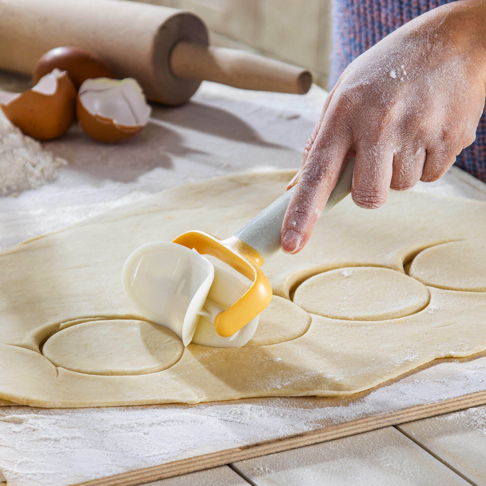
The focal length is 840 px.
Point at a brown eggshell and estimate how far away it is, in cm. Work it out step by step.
Pixel: (72, 64)
Endpoints: (36, 63), (111, 69)
Apparent span = √((111 - 36)² + (69 - 63)²) = 75 px
Physical span ≈ 5.5 cm
Depth = focal length × physical span / apparent span = 840 × 5.5 / 75 = 61.6 cm
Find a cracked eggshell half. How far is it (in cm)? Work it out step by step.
Pixel: (112, 109)
Endpoints: (76, 105), (149, 113)
Apparent span = √((149 - 76)² + (113 - 105)²) = 73 px
Physical span ≈ 5.2 cm
Depth = focal length × physical span / apparent span = 840 × 5.2 / 73 = 59.8 cm
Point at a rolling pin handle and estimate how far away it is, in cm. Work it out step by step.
Pixel: (237, 69)
Endpoints: (170, 56), (311, 82)
Apparent span = √((311 - 170)² + (82 - 56)²) = 143 px
Physical span ≈ 10.9 cm
Depth = focal length × physical span / apparent span = 840 × 10.9 / 143 = 64.0 cm
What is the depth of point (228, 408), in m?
0.36
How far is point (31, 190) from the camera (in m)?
0.53
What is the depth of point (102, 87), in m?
0.58
